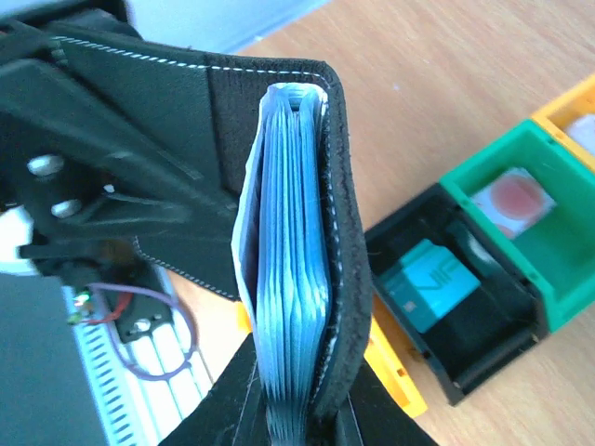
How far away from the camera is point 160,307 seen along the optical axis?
443 millimetres

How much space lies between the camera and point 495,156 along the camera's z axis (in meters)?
0.38

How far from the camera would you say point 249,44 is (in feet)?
1.90

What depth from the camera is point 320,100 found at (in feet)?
0.28

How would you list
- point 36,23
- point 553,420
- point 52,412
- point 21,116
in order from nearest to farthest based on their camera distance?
point 21,116 → point 36,23 → point 553,420 → point 52,412

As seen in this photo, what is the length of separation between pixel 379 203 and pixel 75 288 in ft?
1.31

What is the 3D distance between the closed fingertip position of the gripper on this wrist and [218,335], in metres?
0.36

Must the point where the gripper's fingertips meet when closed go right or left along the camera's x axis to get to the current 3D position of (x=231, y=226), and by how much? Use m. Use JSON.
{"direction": "left", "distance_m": 0.021}

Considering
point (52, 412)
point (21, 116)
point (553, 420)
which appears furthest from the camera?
point (52, 412)

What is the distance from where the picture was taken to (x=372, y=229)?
36.4 cm

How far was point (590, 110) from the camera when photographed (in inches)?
16.69

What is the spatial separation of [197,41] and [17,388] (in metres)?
0.56

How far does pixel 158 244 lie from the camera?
16.4 centimetres

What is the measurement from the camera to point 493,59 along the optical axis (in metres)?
0.50

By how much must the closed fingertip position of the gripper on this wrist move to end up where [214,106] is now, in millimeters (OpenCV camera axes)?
(-26, -69, 18)

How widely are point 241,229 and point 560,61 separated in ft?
1.94

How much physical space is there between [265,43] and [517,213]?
433 millimetres

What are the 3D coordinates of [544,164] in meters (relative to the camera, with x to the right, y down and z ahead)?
(0.265, -0.059, 0.384)

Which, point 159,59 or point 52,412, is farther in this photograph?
point 52,412

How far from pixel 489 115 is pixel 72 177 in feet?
1.62

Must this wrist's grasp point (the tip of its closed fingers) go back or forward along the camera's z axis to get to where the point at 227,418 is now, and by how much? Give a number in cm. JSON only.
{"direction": "back", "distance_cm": 4.0}

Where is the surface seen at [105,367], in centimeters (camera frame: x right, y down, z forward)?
(-22.8, 17.7, 43.6)

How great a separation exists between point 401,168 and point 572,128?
0.20 meters

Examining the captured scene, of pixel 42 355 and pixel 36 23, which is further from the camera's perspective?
pixel 42 355

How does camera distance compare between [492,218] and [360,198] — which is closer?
[492,218]

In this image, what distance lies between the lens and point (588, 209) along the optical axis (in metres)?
0.37

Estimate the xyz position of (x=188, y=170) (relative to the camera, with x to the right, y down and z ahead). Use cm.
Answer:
(-3.3, -1.5, 11.3)
